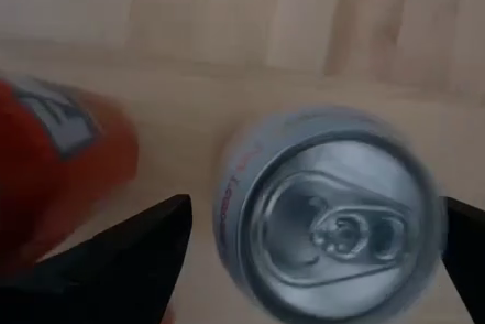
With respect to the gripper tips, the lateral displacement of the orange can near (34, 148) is 74 mm to the left.
